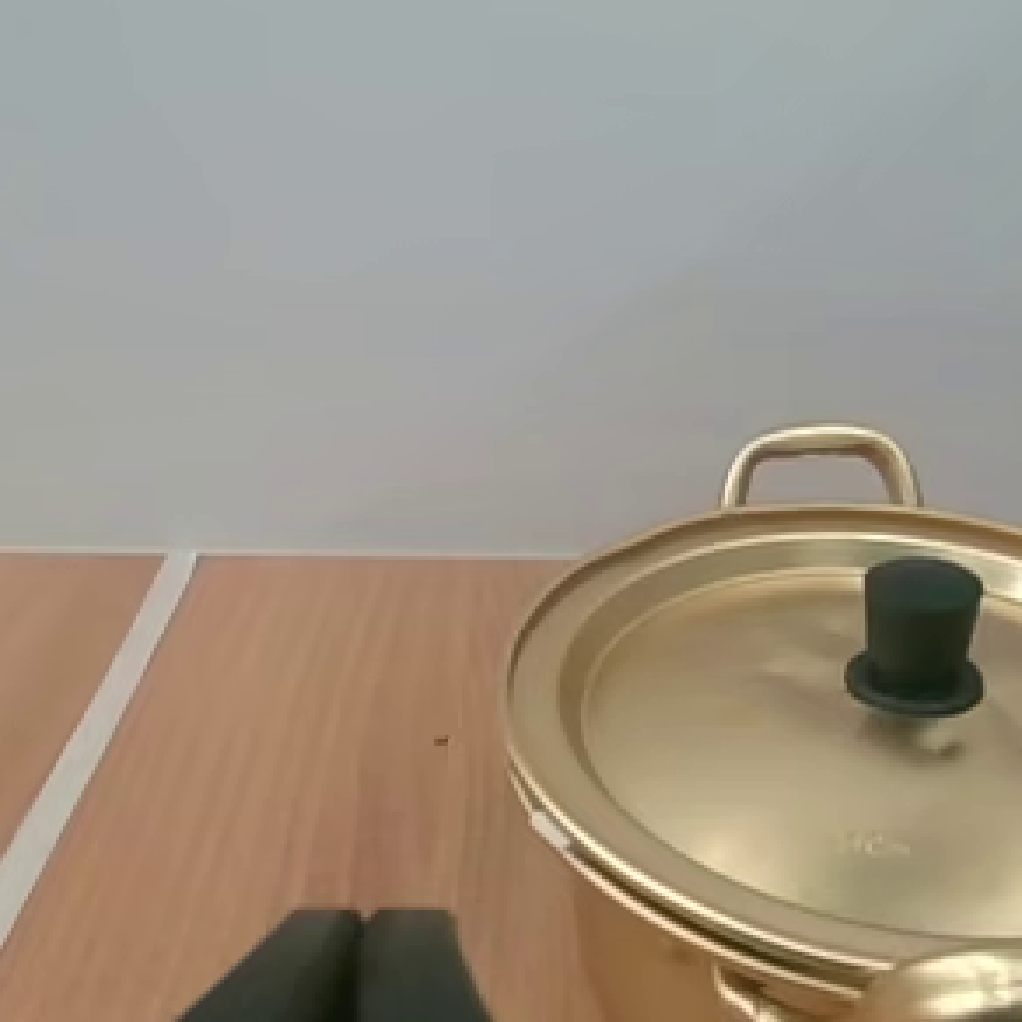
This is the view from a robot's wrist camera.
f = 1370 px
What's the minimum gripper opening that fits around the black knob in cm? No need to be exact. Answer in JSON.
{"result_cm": 2}
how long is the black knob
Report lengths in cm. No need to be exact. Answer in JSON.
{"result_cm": 3}
